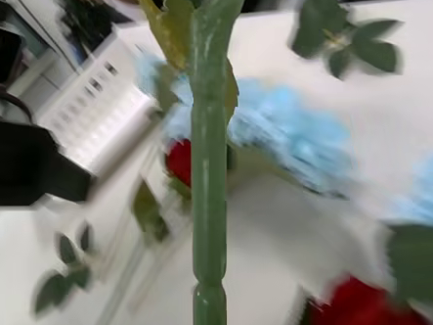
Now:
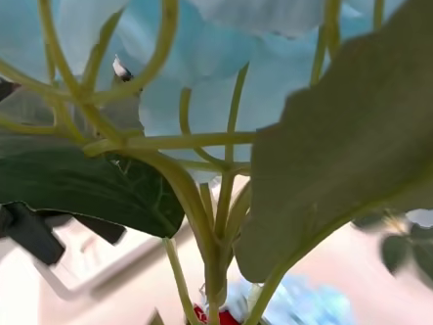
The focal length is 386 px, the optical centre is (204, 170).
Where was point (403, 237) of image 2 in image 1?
[345, 48]
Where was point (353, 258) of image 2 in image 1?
[305, 81]
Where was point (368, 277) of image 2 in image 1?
[319, 89]
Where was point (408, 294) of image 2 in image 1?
[354, 86]
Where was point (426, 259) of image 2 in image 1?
[366, 55]
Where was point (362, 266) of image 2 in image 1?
[313, 83]
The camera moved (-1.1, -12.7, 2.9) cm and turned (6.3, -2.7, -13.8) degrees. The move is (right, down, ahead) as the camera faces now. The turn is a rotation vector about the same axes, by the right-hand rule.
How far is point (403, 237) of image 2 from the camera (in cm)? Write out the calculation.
In image 1: (345, 48)
Lens distortion: small
Corrected for the turn = (345, 48) rotated by (-6.3, 2.7, 13.8) degrees = (382, 130)
Shift in y = 130 − 237 = -107 px
Pixels from centre = 130 − 170 = -40 px
Depth = (focal length × move down − pixels from centre × move ahead) ÷ shift = (386 × (-12.7) − (-40) × 2.9) ÷ (-107) = (-4902.2 − (-116)) ÷ (-107) = -4786.2 ÷ (-107) = 44.7 cm
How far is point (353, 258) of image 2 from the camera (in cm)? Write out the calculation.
In image 1: (305, 81)
Lens distortion: small
Corrected for the turn = (305, 81) rotated by (-6.3, 2.7, 13.8) degrees = (336, 152)
Shift in y = 152 − 258 = -106 px
Pixels from centre = 152 − 170 = -18 px
Depth = (focal length × move down − pixels from centre × move ahead) ÷ shift = (386 × (-12.7) − (-18) × 2.9) ÷ (-106) = (-4902.2 − (-52.2)) ÷ (-106) = -4850 ÷ (-106) = 45.8 cm
